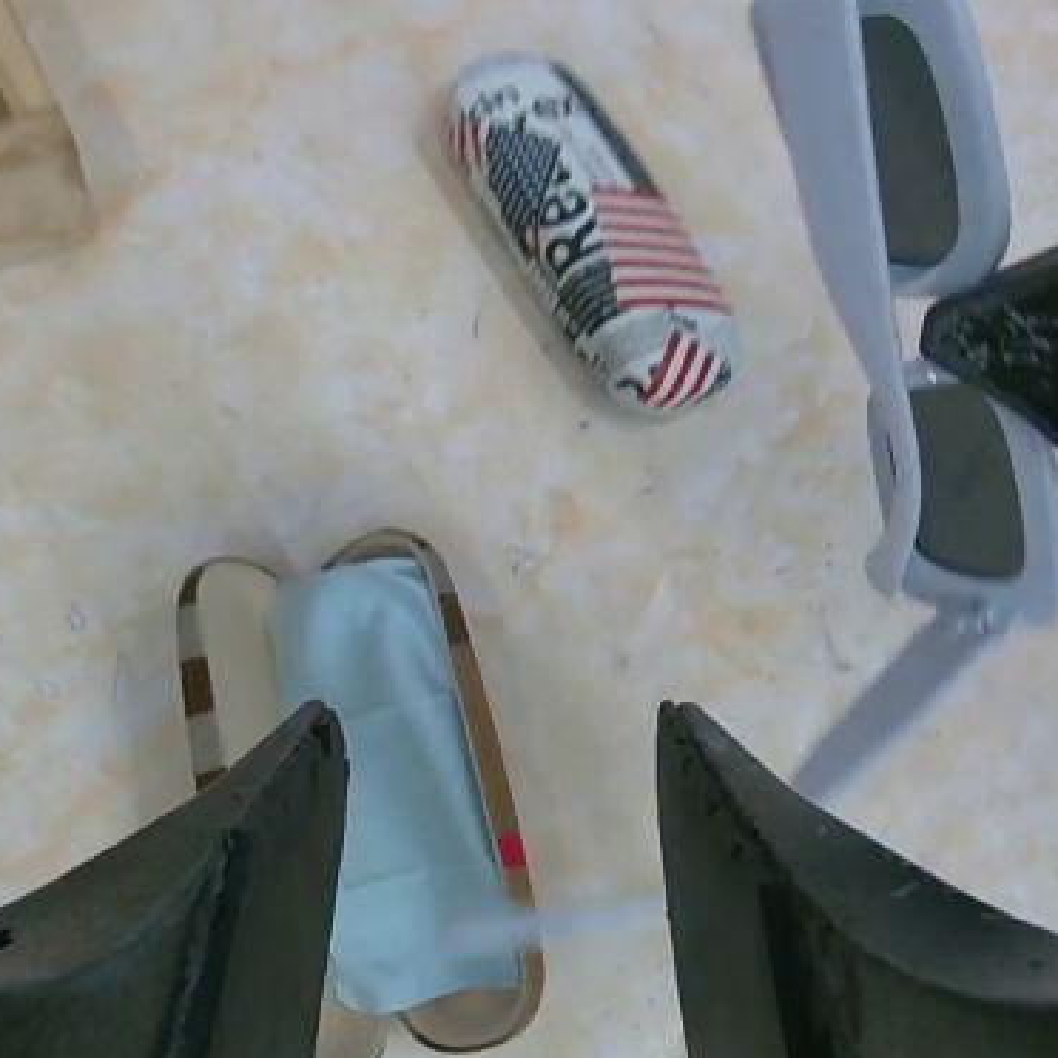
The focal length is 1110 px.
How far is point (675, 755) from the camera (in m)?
0.132
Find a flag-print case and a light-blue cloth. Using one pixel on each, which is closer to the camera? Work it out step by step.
Flag-print case: pixel (624, 277), depth ≈ 40.4 cm
Light-blue cloth: pixel (356, 629), depth ≈ 34.8 cm
Compare the depths: 34.8 < 40.4
Closer to the camera: light-blue cloth
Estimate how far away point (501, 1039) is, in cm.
31.5
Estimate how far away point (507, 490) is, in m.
0.411
